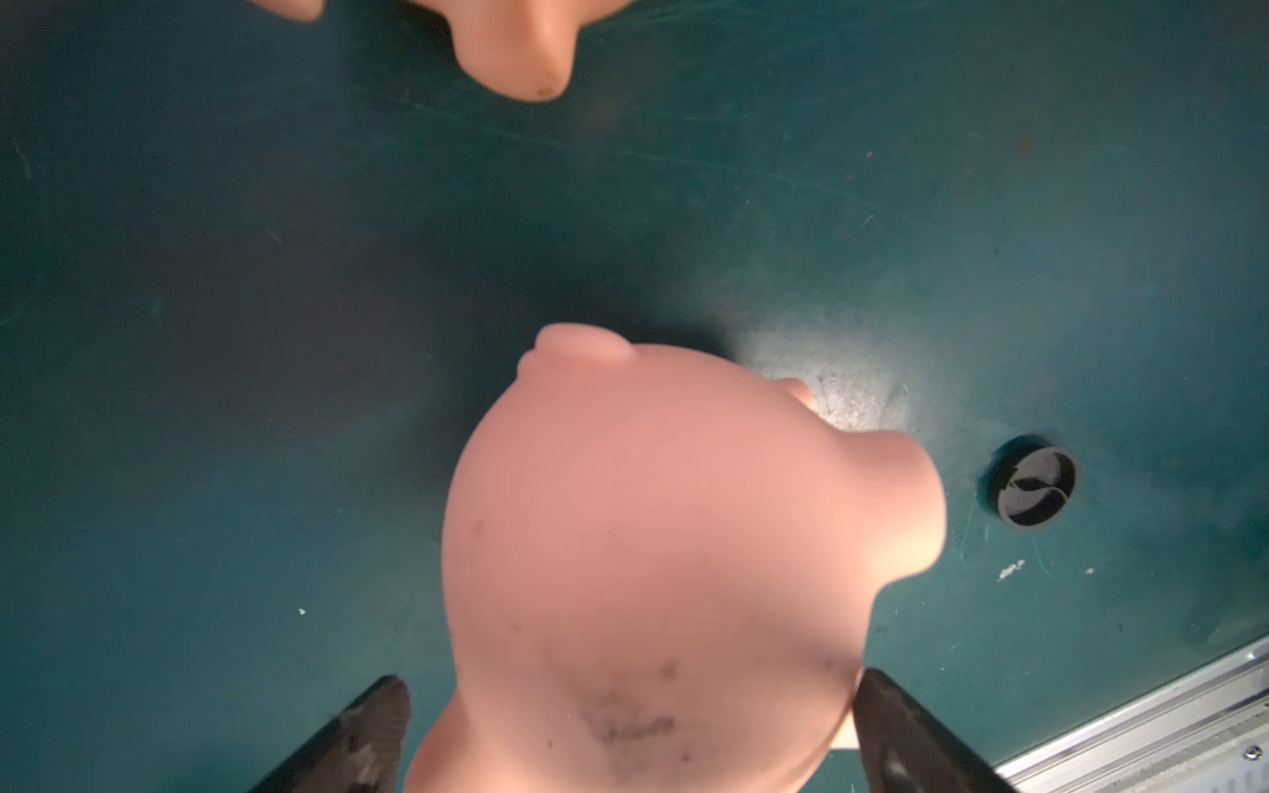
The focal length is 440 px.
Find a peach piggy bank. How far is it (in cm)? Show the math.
Pixel: (676, 543)
Edges: (442, 551), (869, 613)
Size in pixels = sqrt((869 - 442)^2 + (613 - 551)^2) = 431 px
Actual size: about 8.7 cm
Depth = focal length * actual size / size in pixels = 440 * 8.7 / 431 = 8.9 cm
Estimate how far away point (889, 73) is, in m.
0.135
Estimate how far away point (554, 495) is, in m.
0.084
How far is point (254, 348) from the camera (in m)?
0.140
